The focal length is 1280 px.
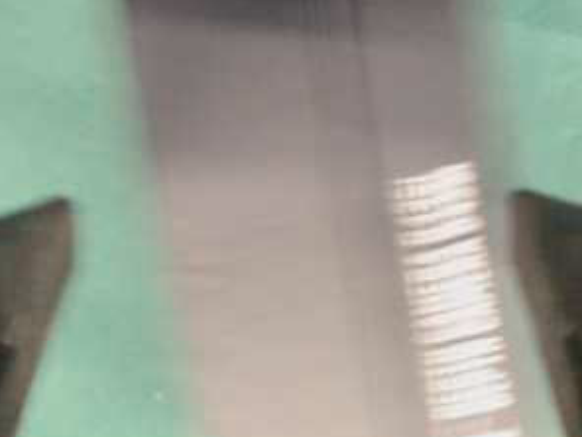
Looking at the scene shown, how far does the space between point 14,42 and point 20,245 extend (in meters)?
0.145

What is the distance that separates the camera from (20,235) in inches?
5.26

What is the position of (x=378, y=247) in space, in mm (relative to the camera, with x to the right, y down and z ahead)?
(12, 4, 182)

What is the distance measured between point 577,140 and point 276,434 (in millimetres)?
107

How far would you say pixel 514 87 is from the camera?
264 mm

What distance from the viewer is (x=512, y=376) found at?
18.7 cm

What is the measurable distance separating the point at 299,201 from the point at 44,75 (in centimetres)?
10.9

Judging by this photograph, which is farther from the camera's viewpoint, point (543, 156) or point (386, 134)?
point (543, 156)

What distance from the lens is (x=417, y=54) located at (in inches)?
6.85

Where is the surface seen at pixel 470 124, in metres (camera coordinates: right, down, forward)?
(0.025, -0.013, 0.177)

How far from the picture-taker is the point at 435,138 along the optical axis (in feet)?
0.582

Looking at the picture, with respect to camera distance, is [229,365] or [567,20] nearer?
[229,365]

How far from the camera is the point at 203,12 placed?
17.4 cm

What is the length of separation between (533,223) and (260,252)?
0.173 feet

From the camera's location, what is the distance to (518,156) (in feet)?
0.880

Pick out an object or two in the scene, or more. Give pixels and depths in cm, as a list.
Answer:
- blurred box [299,233]: 18.2 cm

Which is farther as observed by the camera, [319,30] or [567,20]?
[567,20]

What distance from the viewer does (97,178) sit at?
0.277 m
